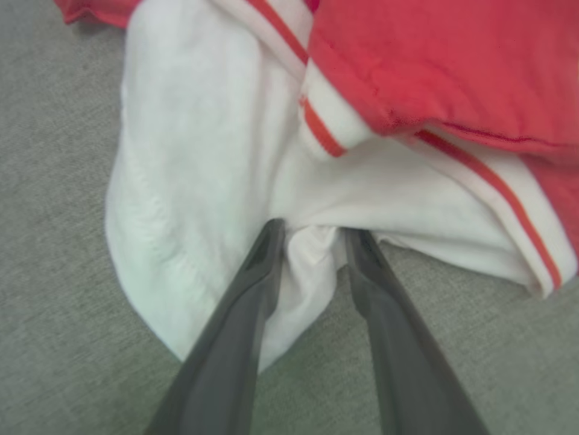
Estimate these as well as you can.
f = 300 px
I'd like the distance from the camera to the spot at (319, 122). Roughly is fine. 7cm
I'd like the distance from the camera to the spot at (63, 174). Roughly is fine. 11cm
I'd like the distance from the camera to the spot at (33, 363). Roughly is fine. 10cm
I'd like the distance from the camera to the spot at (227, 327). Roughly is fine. 7cm
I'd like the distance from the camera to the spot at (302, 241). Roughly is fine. 10cm
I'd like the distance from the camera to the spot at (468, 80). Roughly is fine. 7cm
